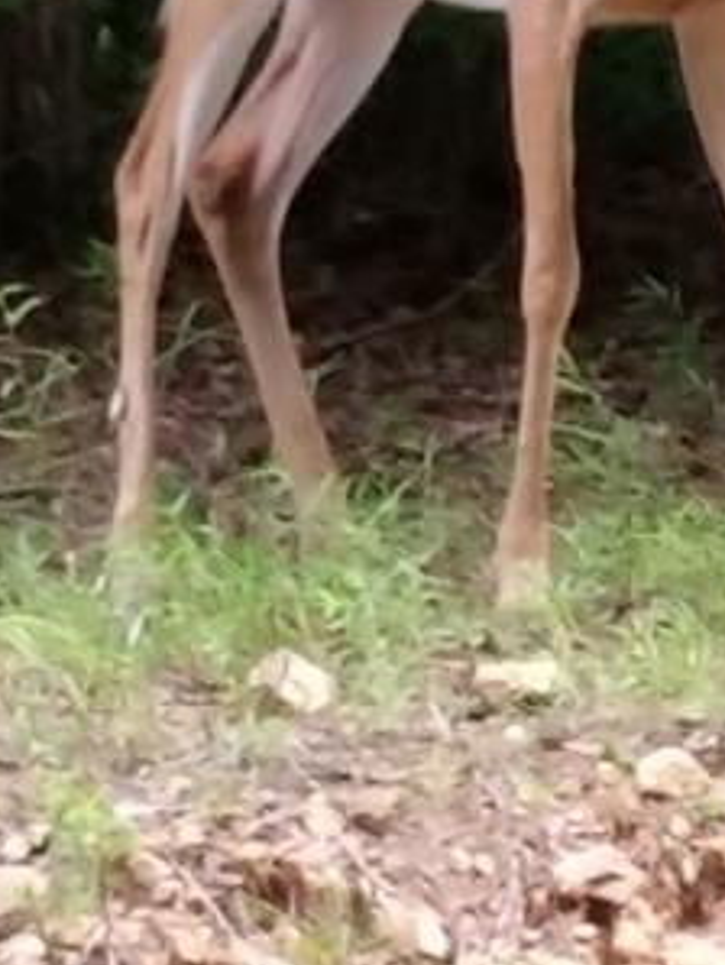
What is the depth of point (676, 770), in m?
4.551
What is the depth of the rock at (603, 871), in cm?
433.2
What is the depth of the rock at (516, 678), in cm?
491.0
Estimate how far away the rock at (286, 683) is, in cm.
486.7
